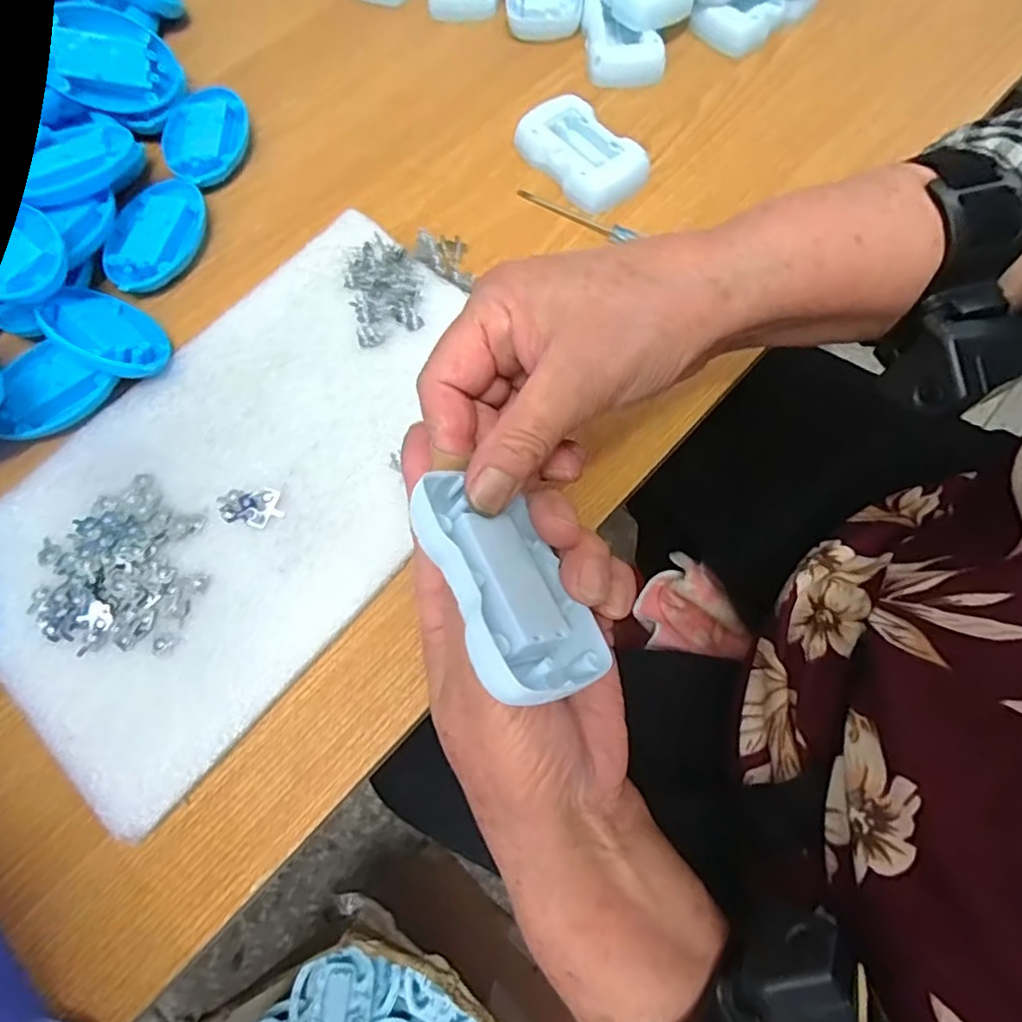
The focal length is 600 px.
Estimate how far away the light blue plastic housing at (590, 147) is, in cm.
38.6
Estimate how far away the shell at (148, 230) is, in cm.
37.3
